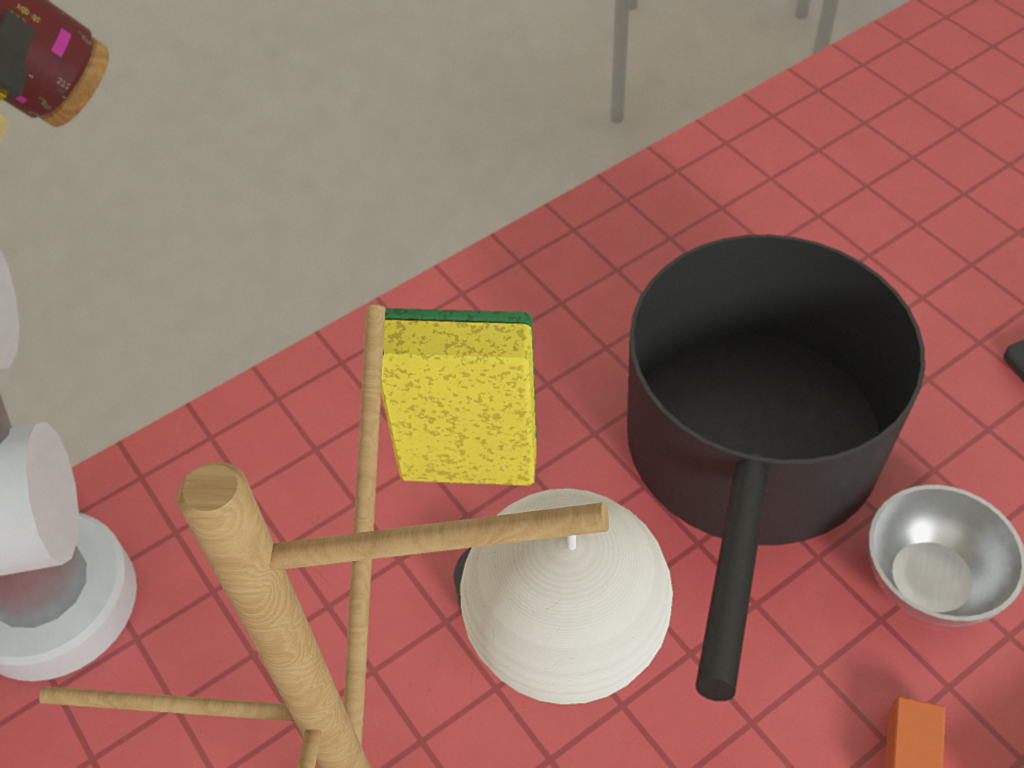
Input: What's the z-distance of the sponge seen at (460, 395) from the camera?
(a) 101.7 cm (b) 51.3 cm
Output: b
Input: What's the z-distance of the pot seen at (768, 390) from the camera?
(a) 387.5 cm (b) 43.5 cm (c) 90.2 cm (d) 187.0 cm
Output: c
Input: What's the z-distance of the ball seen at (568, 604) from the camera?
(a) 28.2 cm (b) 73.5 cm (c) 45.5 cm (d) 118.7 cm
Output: a
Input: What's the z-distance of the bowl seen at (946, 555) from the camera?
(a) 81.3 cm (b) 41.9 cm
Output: a
